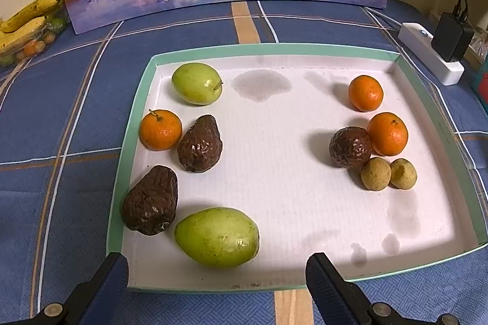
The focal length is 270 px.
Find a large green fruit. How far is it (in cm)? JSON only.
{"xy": [217, 237], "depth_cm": 15.1}
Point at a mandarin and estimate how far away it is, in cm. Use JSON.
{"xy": [161, 129], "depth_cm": 20.6}
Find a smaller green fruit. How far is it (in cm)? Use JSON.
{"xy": [196, 83], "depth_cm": 22.0}
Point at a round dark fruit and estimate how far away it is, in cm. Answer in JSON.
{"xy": [349, 147], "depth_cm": 17.2}
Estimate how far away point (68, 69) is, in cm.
32.3
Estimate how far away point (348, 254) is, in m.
0.167
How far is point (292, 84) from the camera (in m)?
0.249
